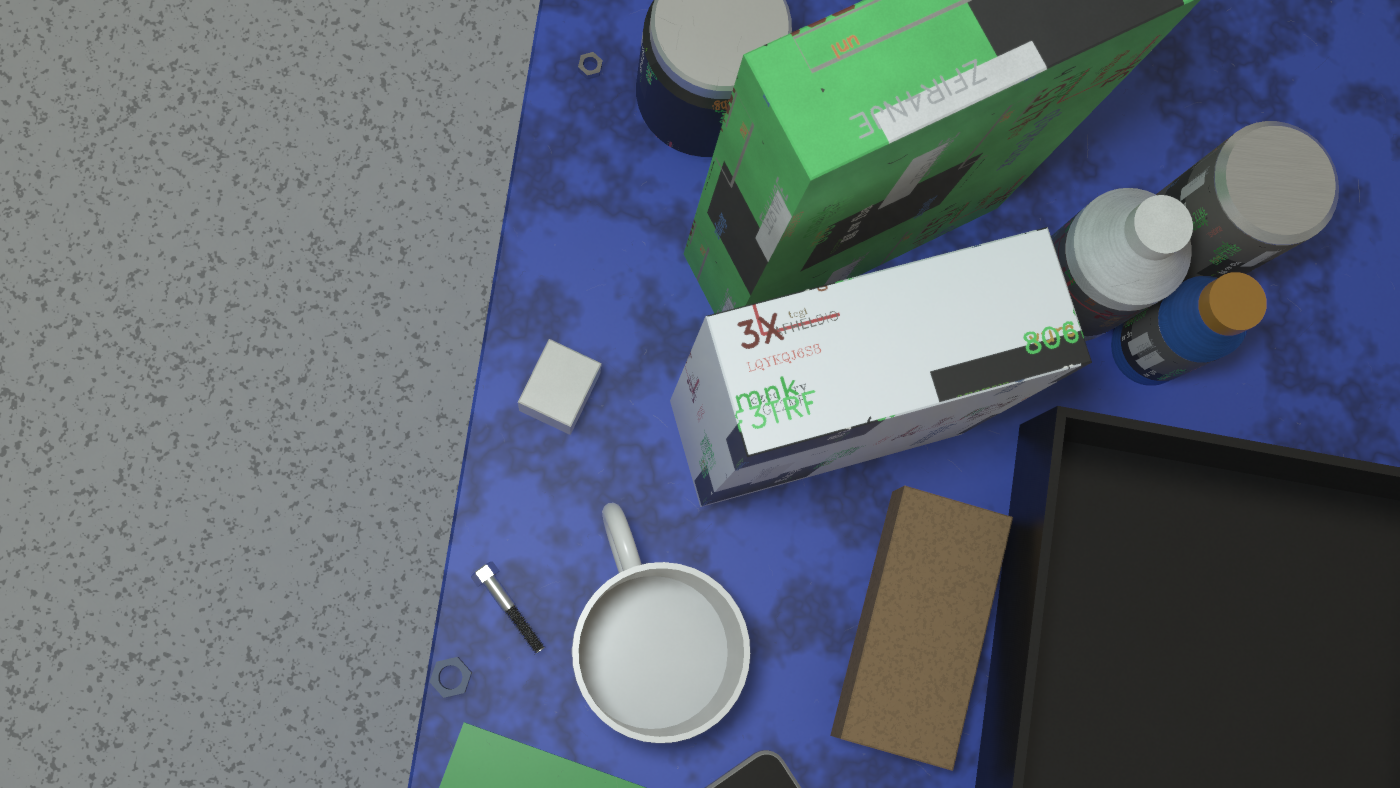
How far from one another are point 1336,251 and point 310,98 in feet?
3.278

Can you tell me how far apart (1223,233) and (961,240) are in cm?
15.2

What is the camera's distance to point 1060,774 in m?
0.799

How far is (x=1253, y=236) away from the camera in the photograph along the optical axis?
740 millimetres

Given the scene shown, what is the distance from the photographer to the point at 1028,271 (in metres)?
0.627

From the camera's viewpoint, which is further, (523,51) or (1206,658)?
(523,51)

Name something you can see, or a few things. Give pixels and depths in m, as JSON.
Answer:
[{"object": "can", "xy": [1255, 197], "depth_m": 0.740}, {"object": "jar", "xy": [699, 64], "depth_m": 0.748}]

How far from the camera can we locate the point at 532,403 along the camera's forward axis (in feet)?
2.559

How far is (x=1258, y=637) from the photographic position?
822mm

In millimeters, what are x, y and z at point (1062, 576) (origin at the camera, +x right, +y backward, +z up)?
(203, -818, -102)

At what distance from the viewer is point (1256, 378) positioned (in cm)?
85.2

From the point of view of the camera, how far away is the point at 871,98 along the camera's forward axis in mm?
556

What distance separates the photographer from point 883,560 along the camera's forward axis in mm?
788

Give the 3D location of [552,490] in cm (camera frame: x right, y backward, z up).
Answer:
(-8.1, -80.3, -5.3)

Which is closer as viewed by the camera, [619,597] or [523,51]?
[619,597]

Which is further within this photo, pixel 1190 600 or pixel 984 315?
pixel 1190 600

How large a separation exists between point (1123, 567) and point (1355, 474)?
0.435ft

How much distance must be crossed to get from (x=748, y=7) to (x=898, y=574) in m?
0.308
